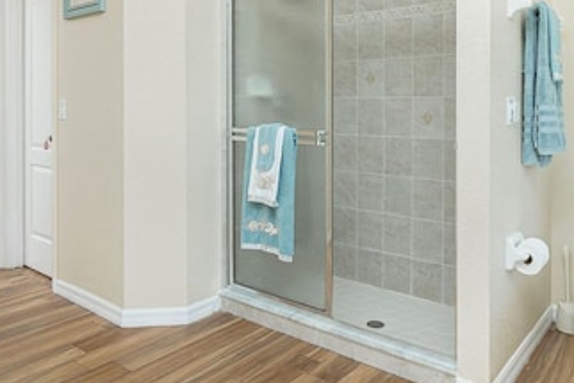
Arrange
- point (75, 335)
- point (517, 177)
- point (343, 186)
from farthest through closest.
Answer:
point (343, 186) > point (75, 335) > point (517, 177)

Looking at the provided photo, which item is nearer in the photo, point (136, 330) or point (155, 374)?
point (155, 374)

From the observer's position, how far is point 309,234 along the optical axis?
8.93 ft

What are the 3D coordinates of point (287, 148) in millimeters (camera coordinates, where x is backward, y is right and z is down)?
(-2646, 5, -222)

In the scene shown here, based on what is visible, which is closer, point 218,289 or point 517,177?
point 517,177

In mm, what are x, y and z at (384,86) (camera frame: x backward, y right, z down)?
(-2998, 560, -612)

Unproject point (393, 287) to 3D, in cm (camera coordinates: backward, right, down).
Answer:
(-315, 61, 53)

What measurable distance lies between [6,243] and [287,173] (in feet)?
7.35

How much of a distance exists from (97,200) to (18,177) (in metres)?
1.09

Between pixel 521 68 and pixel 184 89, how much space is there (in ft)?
5.30

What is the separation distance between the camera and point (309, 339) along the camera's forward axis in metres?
2.62

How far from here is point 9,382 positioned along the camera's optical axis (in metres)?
2.33

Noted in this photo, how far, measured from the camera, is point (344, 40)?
119 inches

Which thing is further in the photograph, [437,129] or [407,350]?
[437,129]

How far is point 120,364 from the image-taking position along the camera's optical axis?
247cm

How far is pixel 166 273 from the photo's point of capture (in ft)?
9.31

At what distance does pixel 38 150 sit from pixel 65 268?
2.85 ft

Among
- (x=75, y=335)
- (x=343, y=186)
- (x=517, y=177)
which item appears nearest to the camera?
(x=517, y=177)

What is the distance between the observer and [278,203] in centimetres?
268

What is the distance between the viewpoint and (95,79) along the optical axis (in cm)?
283

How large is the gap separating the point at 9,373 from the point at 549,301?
2.56m

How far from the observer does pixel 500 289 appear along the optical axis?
2093mm

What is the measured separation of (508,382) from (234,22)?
2144 millimetres
